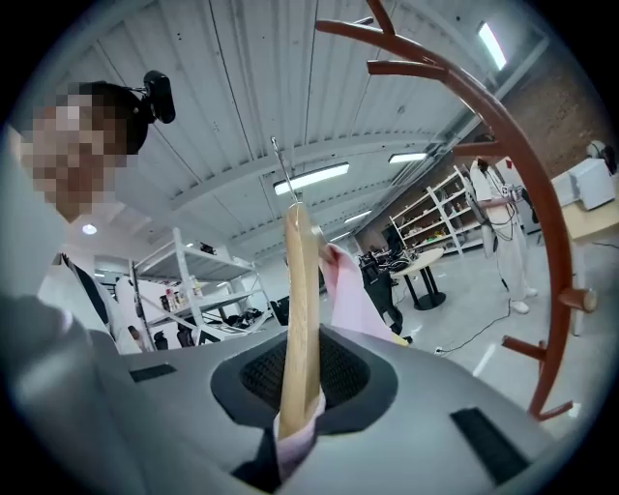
depth from camera for the point at <346, 218>
Round it.

4.5 m.

If you measured from the camera, how much farther would the point at <429, 189> be than the point at <394, 151>? Round it.

0.6 m.

Which is at less depth: the point at <338, 167> or the point at <359, 157>?

The point at <338, 167>.

